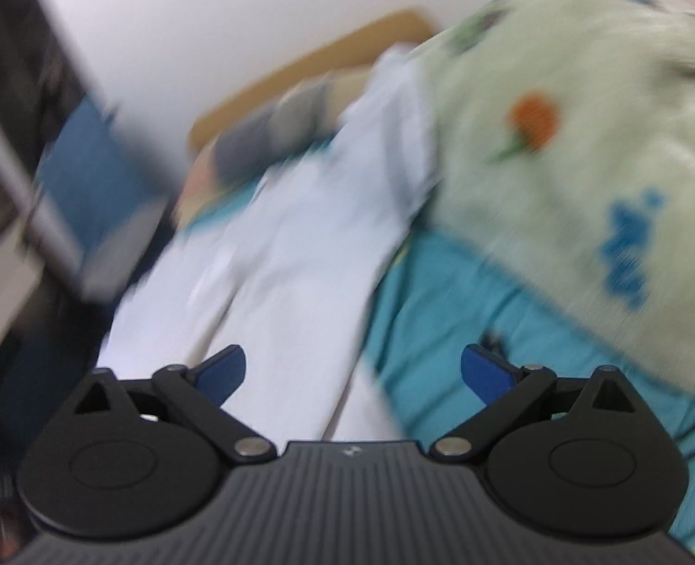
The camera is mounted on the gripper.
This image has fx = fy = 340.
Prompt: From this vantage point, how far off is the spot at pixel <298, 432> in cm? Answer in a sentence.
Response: I'd say 24.0 cm.

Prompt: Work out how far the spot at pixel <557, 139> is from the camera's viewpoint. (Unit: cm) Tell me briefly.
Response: 17.6 cm.

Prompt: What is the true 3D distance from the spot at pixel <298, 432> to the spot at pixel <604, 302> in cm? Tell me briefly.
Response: 23.0 cm or so.

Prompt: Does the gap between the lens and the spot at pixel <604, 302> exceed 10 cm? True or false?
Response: true

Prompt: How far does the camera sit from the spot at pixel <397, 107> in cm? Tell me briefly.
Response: About 31.9 cm.

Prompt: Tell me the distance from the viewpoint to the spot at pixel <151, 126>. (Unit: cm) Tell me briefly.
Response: 104.4 cm.

